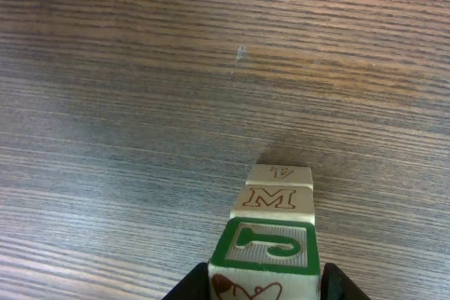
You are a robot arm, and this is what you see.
> Determine the lateral and vertical displacement of the end effector required to align it with the tower at (275, 197) in the end effector's frame.
3 mm right, 12 mm up
> Determine the lateral and vertical displacement of the end effector required to align it with the top cube at (265, 244) in the end effector's frame.
0 mm left, 14 mm up
> How far to go forward till I'm level with the tower at (275, 197)?
29 mm
> Tell me how far into the scene the top cube at (265, 244) sits, measured from the camera.
88 mm
